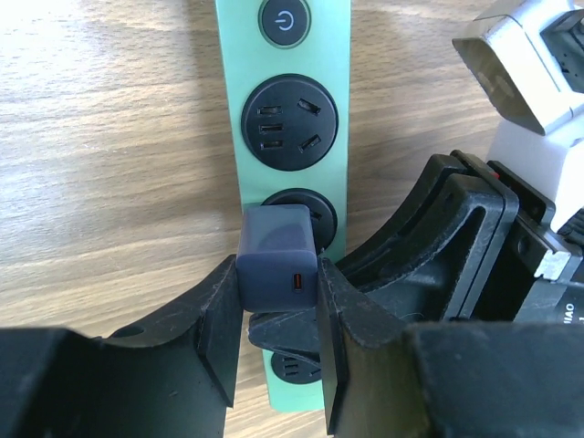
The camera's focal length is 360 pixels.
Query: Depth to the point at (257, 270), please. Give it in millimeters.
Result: ~125 mm
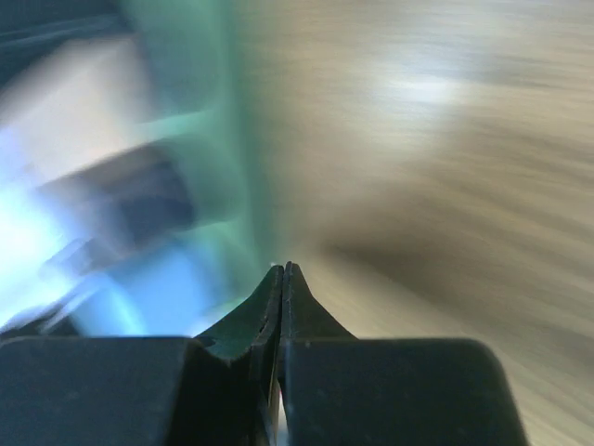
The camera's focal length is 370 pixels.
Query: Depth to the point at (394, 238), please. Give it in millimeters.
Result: ~122 mm
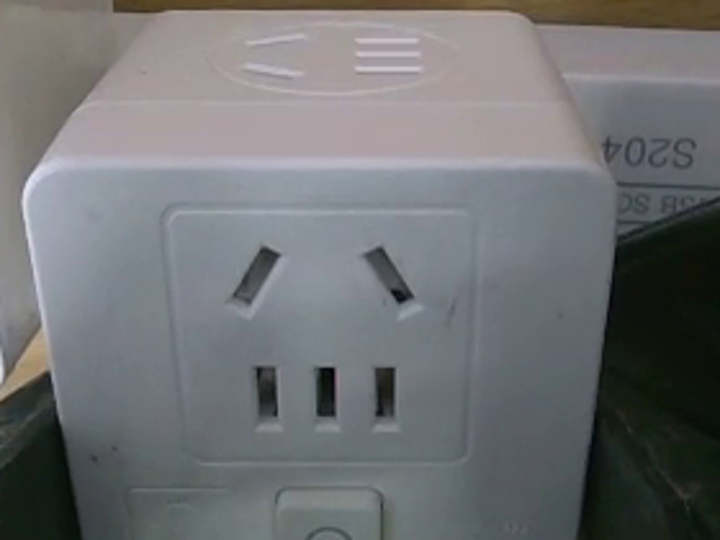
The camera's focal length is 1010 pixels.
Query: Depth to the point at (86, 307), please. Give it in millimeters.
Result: ~103 mm
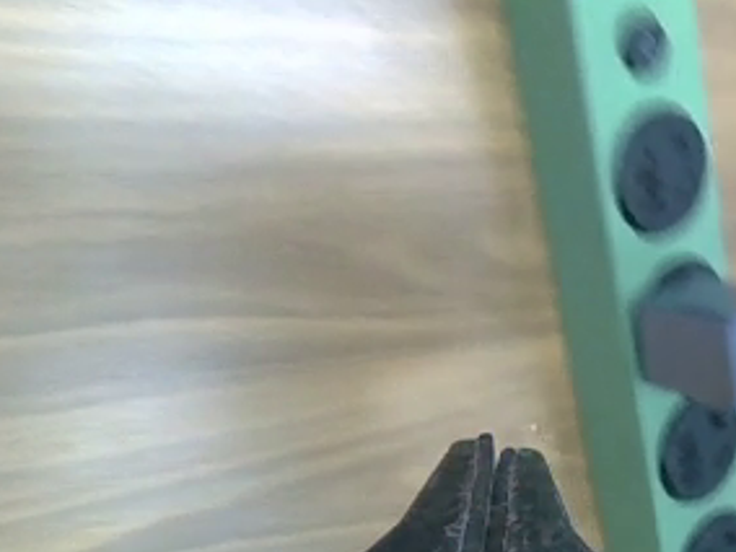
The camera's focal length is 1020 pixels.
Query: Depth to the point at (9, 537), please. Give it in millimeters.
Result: ~234 mm
